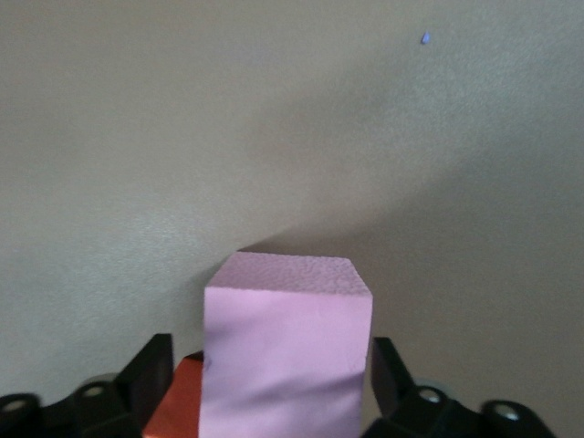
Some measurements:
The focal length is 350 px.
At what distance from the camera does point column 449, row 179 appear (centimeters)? Maybe 17.6 cm.
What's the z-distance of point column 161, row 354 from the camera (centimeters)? That's 13.9 cm.
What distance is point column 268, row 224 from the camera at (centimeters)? That's 18.0 cm.
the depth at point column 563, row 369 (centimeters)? I'd estimate 18.7 cm.
